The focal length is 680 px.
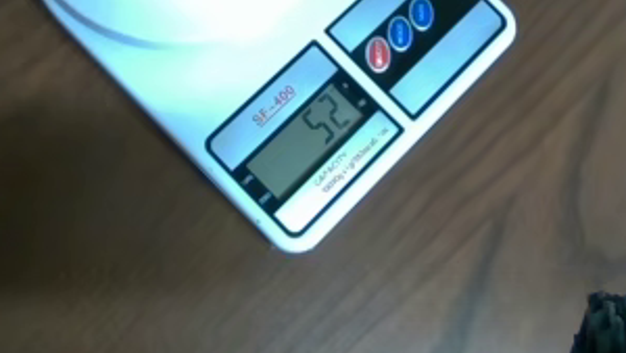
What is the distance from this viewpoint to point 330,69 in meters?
0.291

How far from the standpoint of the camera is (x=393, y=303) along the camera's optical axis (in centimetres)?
29.2

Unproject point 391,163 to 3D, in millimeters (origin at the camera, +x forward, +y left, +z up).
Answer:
(291, -32, 6)

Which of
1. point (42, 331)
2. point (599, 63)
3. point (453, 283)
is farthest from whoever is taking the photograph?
point (599, 63)

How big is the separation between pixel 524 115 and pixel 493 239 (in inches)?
2.35

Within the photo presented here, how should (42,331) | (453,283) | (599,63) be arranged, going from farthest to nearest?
(599,63), (453,283), (42,331)

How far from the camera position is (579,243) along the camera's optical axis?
0.305 meters

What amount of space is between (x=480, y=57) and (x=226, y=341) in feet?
0.540

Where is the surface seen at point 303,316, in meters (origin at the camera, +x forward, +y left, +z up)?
(0.286, 0.005, -0.057)

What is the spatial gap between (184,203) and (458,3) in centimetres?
15.2

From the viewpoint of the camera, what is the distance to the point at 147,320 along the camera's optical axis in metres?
0.280

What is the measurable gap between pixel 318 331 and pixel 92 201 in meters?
0.110

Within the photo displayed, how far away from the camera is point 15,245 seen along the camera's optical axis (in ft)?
0.923

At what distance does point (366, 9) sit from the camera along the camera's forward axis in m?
0.299

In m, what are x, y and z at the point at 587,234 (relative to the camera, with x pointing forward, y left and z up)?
(0.307, -0.118, -0.024)

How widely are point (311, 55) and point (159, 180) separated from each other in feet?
0.281

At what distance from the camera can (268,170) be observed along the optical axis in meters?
0.281

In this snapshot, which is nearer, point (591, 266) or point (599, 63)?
point (591, 266)

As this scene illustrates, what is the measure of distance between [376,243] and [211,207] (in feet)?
0.236

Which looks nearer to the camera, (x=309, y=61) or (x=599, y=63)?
(x=309, y=61)

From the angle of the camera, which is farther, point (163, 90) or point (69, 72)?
point (69, 72)

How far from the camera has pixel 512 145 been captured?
0.313 meters

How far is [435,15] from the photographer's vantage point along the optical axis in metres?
0.304
